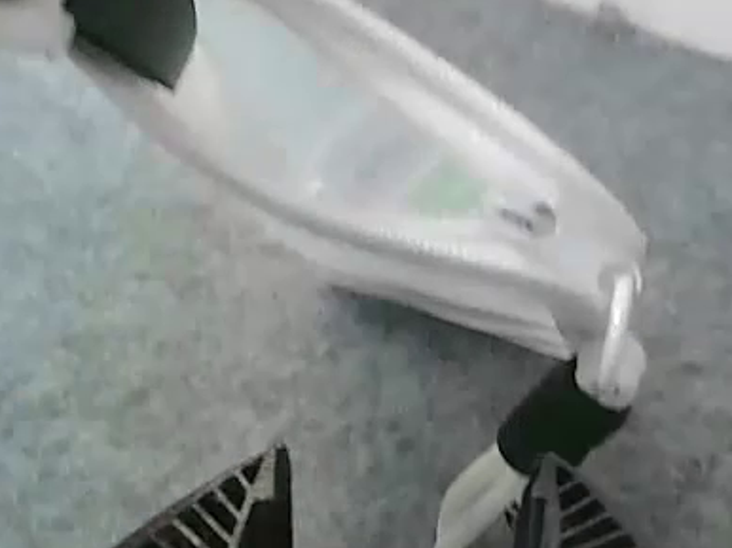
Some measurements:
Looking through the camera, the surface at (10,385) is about 12.9 in away.
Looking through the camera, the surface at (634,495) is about 10.7 in away.
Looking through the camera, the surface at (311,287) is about 14.0 in away.
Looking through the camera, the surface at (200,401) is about 12.4 in away.
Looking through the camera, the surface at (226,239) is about 15.2 in away.
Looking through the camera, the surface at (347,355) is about 12.8 in away.
